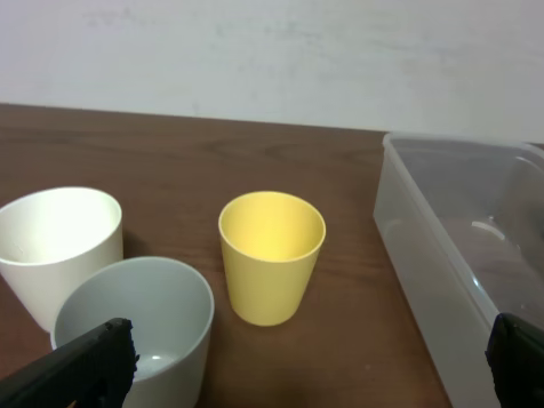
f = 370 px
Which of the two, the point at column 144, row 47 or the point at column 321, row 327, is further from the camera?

the point at column 144, row 47

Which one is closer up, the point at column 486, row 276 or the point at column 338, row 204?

the point at column 486, row 276

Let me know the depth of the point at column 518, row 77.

56.3 cm

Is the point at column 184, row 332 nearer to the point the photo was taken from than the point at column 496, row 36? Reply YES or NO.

YES

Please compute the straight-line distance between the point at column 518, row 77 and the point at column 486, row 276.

39.4 cm

